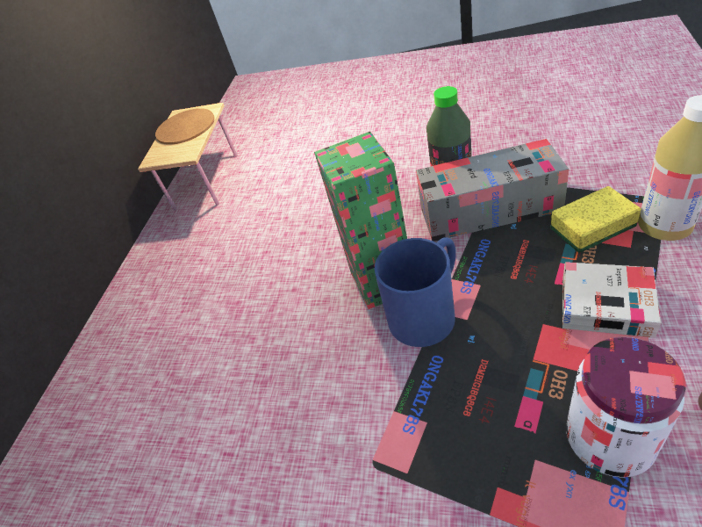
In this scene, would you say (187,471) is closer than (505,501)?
No

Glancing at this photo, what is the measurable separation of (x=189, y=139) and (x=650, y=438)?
73.5 cm

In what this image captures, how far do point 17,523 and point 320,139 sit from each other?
2.320 ft

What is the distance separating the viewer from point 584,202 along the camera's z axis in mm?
643

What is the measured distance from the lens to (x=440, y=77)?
3.282 ft

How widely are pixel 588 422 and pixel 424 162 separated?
0.508m

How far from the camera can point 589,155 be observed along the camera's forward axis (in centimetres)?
75.0

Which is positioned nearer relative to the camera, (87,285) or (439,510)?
(439,510)

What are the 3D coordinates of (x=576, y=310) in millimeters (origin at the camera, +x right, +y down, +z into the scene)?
(240, 50, 540)

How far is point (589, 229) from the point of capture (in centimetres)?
61.0

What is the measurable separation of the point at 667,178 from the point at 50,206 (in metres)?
0.755

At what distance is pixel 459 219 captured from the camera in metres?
0.669

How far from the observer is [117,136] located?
31.55 inches

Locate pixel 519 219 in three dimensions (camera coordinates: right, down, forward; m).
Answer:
(0.227, -0.060, 0.682)

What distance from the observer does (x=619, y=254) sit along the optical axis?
0.614 metres

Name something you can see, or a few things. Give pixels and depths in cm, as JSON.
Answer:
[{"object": "box", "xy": [492, 189], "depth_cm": 64.0}]

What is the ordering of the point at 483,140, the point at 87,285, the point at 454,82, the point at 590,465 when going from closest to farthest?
1. the point at 590,465
2. the point at 87,285
3. the point at 483,140
4. the point at 454,82

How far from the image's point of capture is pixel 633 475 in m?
0.439
